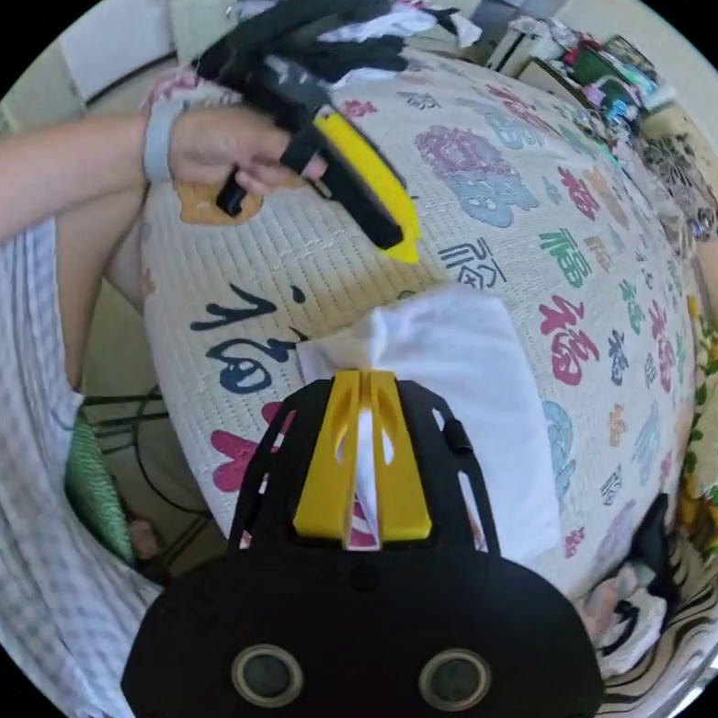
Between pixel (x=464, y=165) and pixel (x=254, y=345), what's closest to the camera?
Pixel (x=254, y=345)
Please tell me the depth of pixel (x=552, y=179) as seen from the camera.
32.9 cm
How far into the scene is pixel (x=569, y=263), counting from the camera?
29.3 cm
